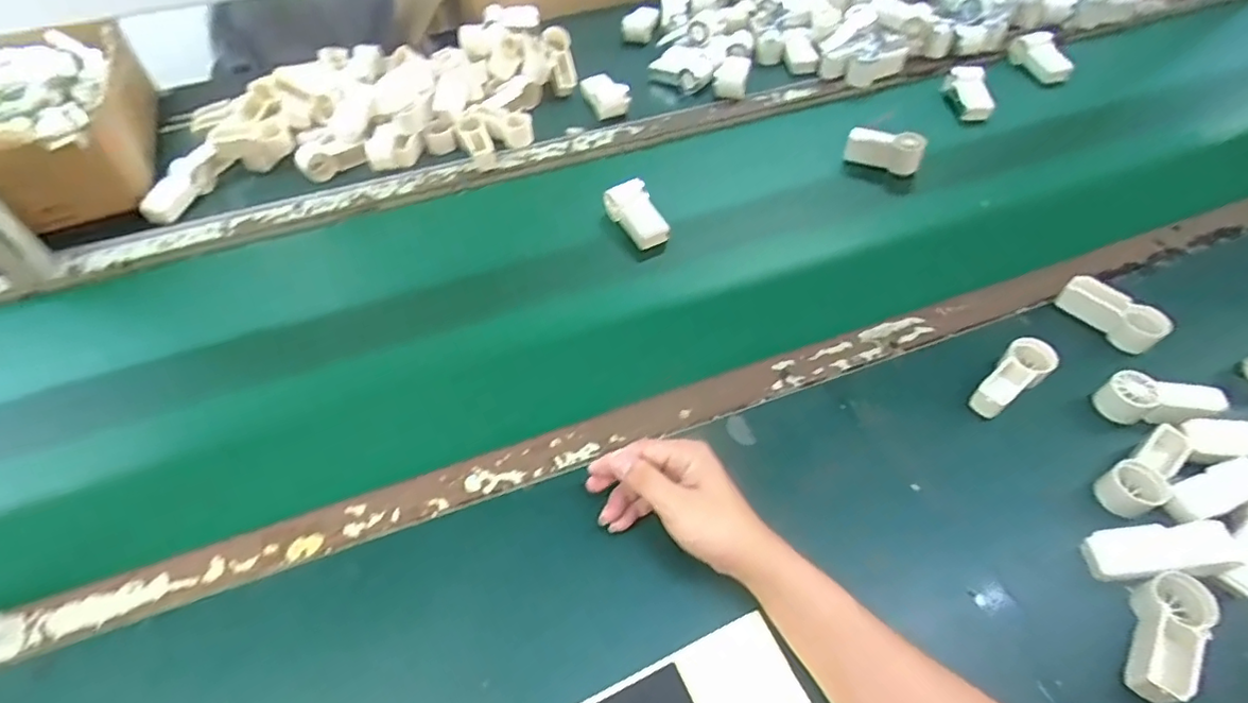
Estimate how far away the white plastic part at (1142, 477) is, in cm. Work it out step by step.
Opposite edges: (1105, 510), (1187, 438)
Physical size: about 9.1 cm
Apparent size = sqrt((1187 - 1105)^2 + (510 - 438)^2) = 109 px
Focal length: about 610 px
Distance = focal length * physical size / apparent size = 610 * 9.1 / 109 = 50.9 cm
